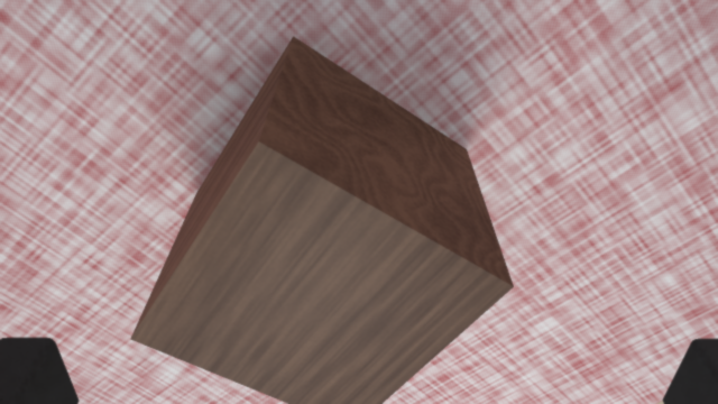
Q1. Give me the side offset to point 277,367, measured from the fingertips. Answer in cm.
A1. 2.0 centimeters to the left

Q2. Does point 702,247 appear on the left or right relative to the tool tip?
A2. Right

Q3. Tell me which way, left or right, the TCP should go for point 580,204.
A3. Right

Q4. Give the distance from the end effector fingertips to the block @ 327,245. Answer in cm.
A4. 2.3 centimeters

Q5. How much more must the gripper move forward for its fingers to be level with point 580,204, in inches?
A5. 2.6 inches

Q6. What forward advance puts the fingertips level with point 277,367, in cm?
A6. 1.4 centimeters

